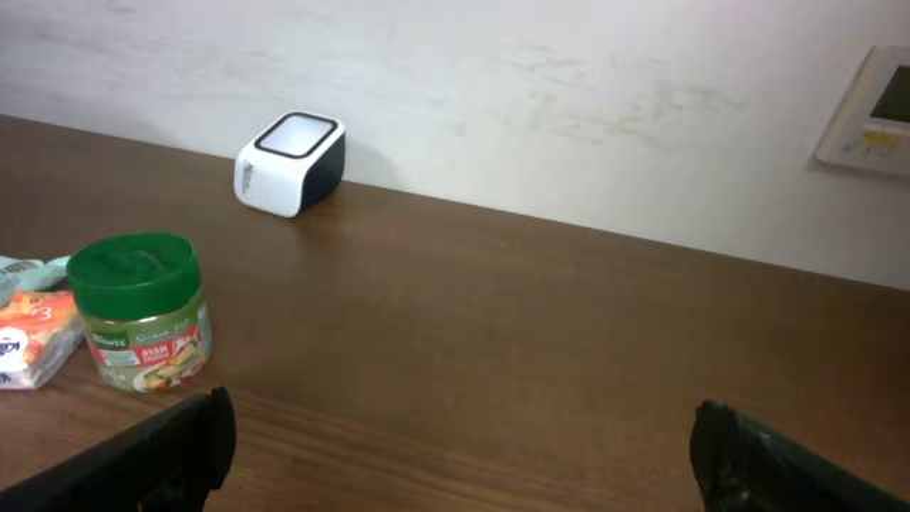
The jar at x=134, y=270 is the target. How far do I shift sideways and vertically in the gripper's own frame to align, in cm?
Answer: You'd move 18.6 cm to the left and 4.9 cm down.
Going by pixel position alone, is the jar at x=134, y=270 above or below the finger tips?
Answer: The jar at x=134, y=270 appears above the finger tips in the image.
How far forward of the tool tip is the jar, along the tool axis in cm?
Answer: Estimated 16.6 cm.
